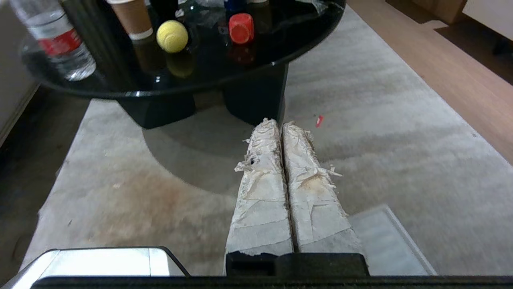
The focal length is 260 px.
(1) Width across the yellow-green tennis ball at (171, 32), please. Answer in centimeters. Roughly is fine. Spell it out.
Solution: six centimetres
